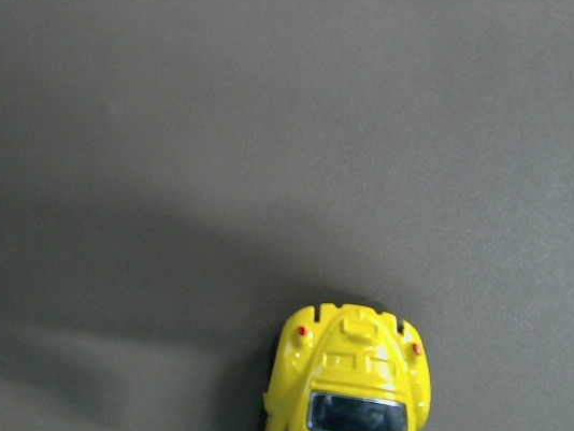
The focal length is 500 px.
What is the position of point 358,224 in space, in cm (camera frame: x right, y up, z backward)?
(2.2, -0.3, -15.2)

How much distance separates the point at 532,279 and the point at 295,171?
8.1 cm

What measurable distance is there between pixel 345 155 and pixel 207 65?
1.87 inches

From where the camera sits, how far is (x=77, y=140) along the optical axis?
14.5 cm

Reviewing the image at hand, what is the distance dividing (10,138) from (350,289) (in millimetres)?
113

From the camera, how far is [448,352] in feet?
0.532

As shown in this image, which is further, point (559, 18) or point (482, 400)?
point (482, 400)

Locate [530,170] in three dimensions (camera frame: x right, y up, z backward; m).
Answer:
(0.071, 0.013, -0.149)

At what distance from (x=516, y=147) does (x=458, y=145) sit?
0.055 ft

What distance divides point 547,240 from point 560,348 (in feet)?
0.122

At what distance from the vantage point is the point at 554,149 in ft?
0.484

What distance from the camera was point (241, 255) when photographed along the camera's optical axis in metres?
0.154

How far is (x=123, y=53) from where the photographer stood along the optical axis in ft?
0.458

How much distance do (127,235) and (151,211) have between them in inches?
0.44

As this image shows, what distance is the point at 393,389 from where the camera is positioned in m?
0.135

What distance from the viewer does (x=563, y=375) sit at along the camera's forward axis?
0.165 metres

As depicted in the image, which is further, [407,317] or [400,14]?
[407,317]

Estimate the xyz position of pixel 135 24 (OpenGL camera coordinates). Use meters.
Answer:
(-0.042, 0.054, -0.138)

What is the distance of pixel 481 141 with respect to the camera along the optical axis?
0.147 meters

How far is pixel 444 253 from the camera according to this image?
0.155 metres

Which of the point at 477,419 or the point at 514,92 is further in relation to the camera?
the point at 477,419
